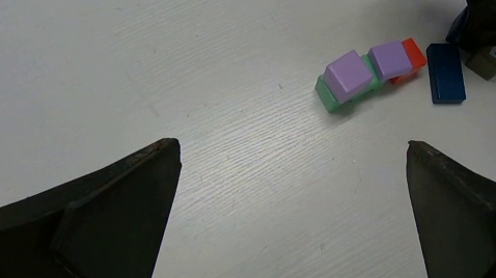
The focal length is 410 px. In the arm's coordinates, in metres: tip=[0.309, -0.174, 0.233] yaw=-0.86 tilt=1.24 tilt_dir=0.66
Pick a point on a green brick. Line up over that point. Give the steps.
Green brick: at (324, 91)
Going straight down, the gripper lands at: (268, 210)
Error right in the picture: about 0.046 m
Error up in the picture: about 0.103 m
Picture right, in the arm's axes = (cos(yaw), sin(yaw)) = (cos(-0.86), sin(-0.86)) = (0.652, -0.758)
Picture up, in the arm's axes = (-sin(yaw), cos(yaw)) = (0.758, 0.652)
Move = error right * picture right + error up * picture up = 0.046 * (0.652, -0.758) + 0.103 * (0.758, 0.652) = (0.108, 0.032) m
Goal = tip + move = (0.309, -0.174) + (0.108, 0.032) = (0.417, -0.142) m
Length of the move = sqrt(0.108^2 + 0.032^2) = 0.113 m
Lined up before moving (within 0.02 m)? 0.113 >= 0.02, so no
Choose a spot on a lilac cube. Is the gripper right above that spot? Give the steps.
Lilac cube: at (347, 76)
Going straight down, the gripper lands at: (268, 210)
Error right in the picture: about 0.060 m
Error up in the picture: about 0.103 m
Picture right, in the arm's axes = (cos(yaw), sin(yaw)) = (cos(-0.86), sin(-0.86)) = (0.652, -0.758)
Picture up, in the arm's axes = (-sin(yaw), cos(yaw)) = (0.758, 0.652)
Move = error right * picture right + error up * picture up = 0.060 * (0.652, -0.758) + 0.103 * (0.758, 0.652) = (0.117, 0.022) m
Goal = tip + move = (0.309, -0.174) + (0.117, 0.022) = (0.426, -0.152) m
Length of the move = sqrt(0.117^2 + 0.022^2) = 0.119 m
Lined up (within 0.02 m)? 0.119 >= 0.02, so no
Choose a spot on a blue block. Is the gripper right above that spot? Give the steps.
Blue block: at (445, 74)
Going straight down, the gripper lands at: (268, 210)
Error right in the picture: about 0.168 m
Error up in the picture: about 0.130 m
Picture right, in the arm's axes = (cos(yaw), sin(yaw)) = (cos(-0.86), sin(-0.86)) = (0.652, -0.758)
Picture up, in the arm's axes = (-sin(yaw), cos(yaw)) = (0.758, 0.652)
Move = error right * picture right + error up * picture up = 0.168 * (0.652, -0.758) + 0.130 * (0.758, 0.652) = (0.208, -0.043) m
Goal = tip + move = (0.309, -0.174) + (0.208, -0.043) = (0.517, -0.217) m
Length of the move = sqrt(0.208^2 + (-0.043)^2) = 0.212 m
Lined up (within 0.02 m)? 0.212 >= 0.02, so no
